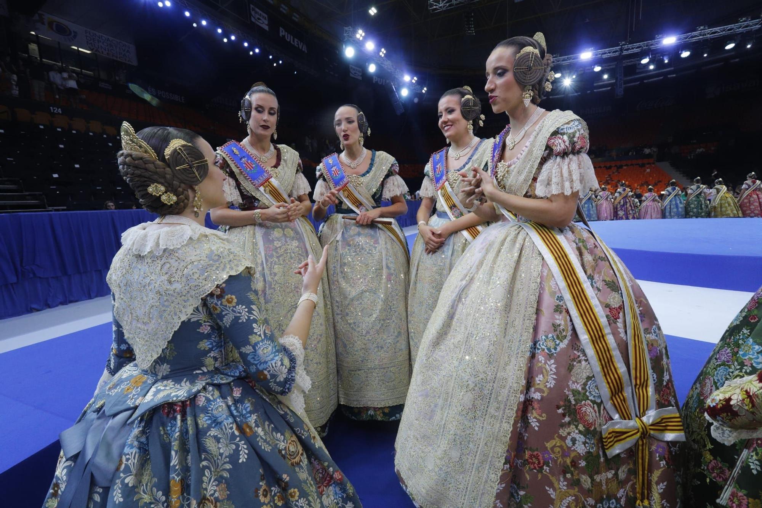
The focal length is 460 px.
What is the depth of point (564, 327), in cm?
134.9
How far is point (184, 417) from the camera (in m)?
1.160
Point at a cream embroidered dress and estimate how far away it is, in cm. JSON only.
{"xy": [281, 266], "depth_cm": 209.0}
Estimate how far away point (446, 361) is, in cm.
145.8
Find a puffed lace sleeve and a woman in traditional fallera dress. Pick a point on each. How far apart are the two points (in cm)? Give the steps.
Puffed lace sleeve: pixel (567, 162), depth: about 142.5 cm
Woman in traditional fallera dress: pixel (532, 335), depth: about 136.6 cm
Difference across the image: about 53.8 cm
Depth difference = 142.5 - 136.6 = 5.9 cm
Total distance = sqrt(difference across the image^2 + depth difference^2) = sqrt(53.8^2 + 5.9^2) = 54.1 cm
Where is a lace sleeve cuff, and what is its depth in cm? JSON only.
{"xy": [300, 377], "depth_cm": 126.2}
